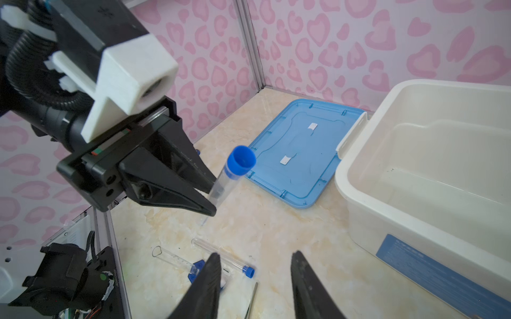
- what vertical direction in the picture gets the gripper away from the blue cap @ [242, 157], down or up?
- Down
- With the gripper held fixed, is a leftward move what the white bin @ [423, 173] needs to line up with it? (Y/N)
- Y
- Look at the white bin @ [423, 173]: is the blue cap @ [242, 157] to its left or its right in the photo?
- Left
- Camera-relative depth: does the white bin @ [423, 173] move closer or farther to get to the blue cap @ [242, 157]?
- Closer
